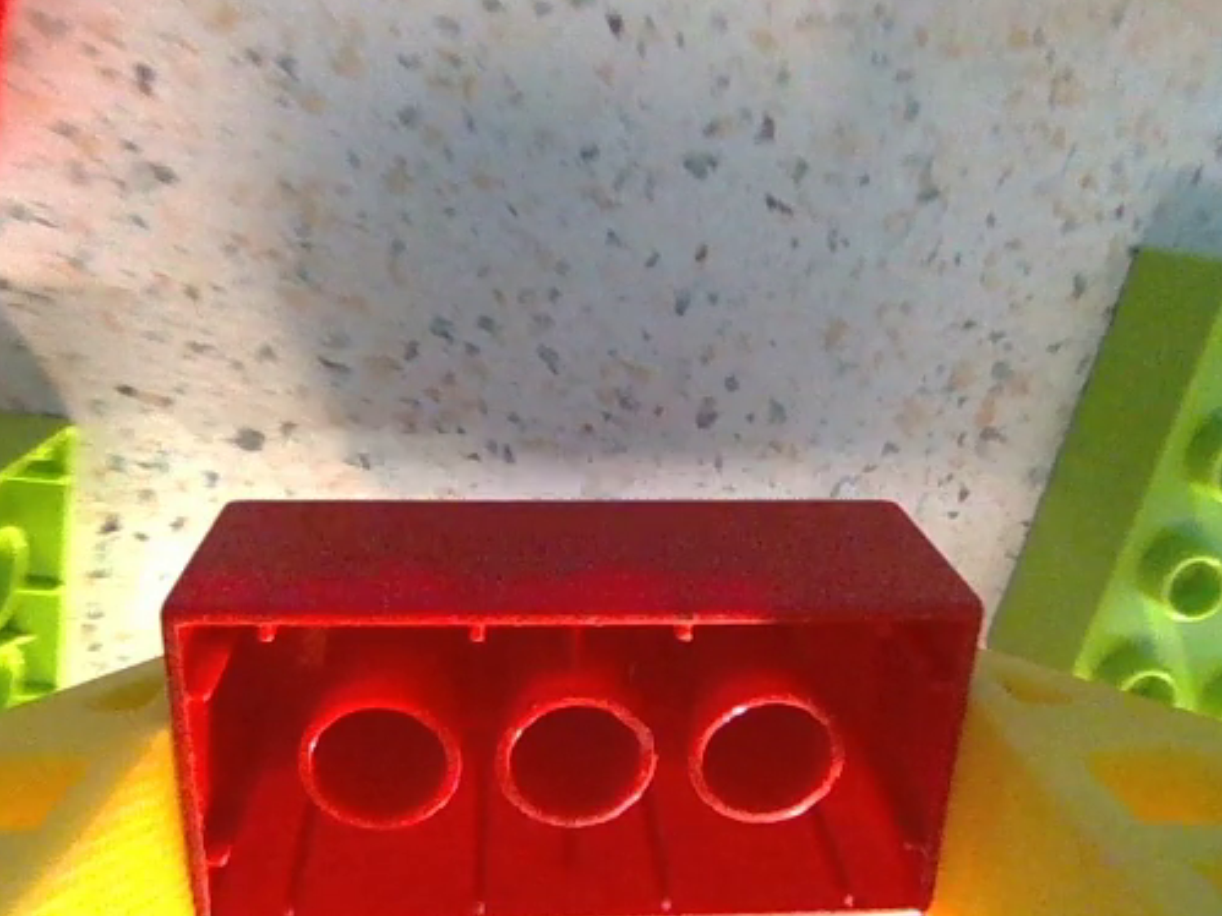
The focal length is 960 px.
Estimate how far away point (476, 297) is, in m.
0.128
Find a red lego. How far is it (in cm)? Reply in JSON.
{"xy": [454, 709], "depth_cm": 7.9}
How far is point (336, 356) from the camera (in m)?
0.128
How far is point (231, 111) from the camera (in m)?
0.121
